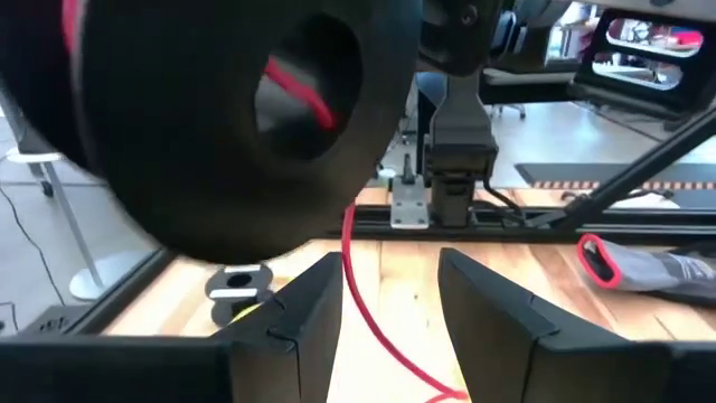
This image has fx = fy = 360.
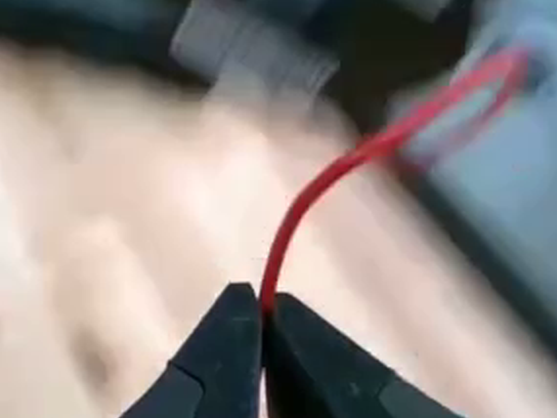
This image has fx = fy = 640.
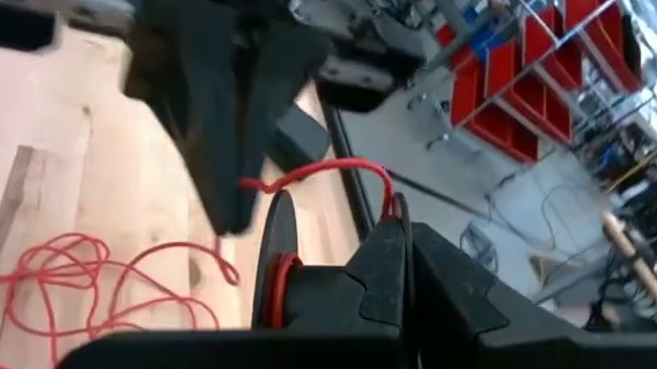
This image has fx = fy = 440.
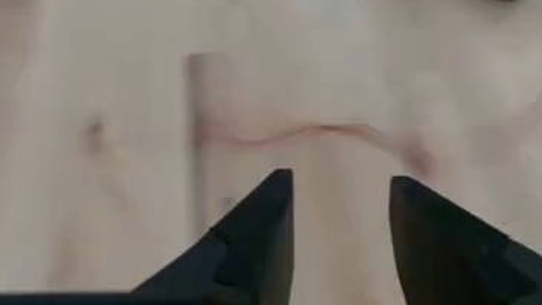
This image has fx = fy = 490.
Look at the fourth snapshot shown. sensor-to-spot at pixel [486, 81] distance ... 34 centimeters
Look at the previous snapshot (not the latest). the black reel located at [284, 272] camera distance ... 11 centimeters
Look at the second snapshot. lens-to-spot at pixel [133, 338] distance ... 27 centimeters
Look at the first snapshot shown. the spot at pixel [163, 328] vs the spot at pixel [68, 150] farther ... The spot at pixel [163, 328]
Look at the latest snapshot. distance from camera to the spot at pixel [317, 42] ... 33 centimeters
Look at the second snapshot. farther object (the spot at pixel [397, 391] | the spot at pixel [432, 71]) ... The spot at pixel [432, 71]
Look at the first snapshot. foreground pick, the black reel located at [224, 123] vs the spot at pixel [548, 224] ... The black reel located at [224, 123]
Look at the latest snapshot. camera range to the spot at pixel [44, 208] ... 25 centimeters
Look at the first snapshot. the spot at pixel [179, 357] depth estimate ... 3 centimeters
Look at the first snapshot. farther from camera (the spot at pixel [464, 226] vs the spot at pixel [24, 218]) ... The spot at pixel [24, 218]
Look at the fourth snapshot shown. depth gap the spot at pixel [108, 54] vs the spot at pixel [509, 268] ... 24 centimeters
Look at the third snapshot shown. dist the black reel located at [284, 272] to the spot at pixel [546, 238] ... 415 centimeters
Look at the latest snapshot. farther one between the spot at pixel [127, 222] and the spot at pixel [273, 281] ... The spot at pixel [127, 222]
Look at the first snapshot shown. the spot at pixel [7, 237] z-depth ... 205 centimeters
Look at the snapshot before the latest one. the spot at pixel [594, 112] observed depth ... 344 centimeters
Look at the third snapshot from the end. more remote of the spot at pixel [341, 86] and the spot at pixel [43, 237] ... The spot at pixel [43, 237]
